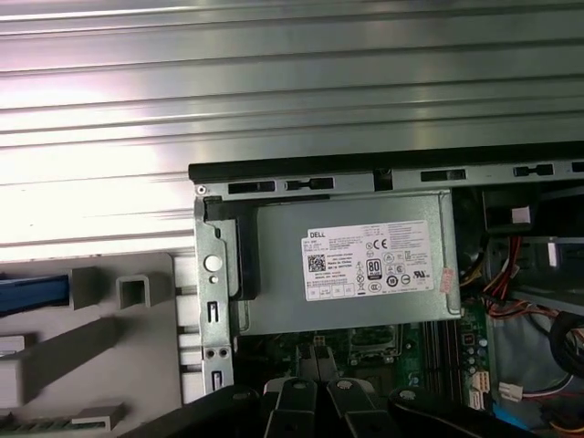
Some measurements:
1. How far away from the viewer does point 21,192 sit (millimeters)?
About 372 mm
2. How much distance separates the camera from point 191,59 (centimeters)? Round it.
About 38 cm
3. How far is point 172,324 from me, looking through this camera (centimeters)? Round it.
About 36 cm
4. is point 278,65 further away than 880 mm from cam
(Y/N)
N
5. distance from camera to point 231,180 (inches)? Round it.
About 8 in
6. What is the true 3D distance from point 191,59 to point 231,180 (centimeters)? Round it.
About 24 cm
